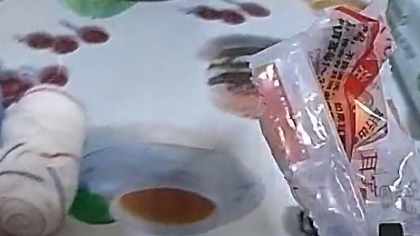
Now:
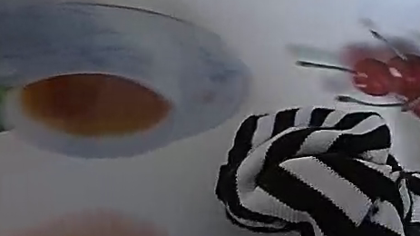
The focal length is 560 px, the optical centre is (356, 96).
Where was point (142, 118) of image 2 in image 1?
[199, 213]
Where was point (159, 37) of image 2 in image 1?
[203, 164]
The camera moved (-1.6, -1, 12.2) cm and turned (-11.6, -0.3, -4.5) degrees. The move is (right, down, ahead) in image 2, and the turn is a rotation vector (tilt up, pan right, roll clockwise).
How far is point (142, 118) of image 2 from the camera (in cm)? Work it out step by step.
Match in image 1: (199, 213)
Lens distortion: too large to triangulate
Estimated depth ~ 17.2 cm
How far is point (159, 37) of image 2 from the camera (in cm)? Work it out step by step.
Match in image 1: (203, 164)
Lens distortion: too large to triangulate
Estimated depth ~ 19.5 cm
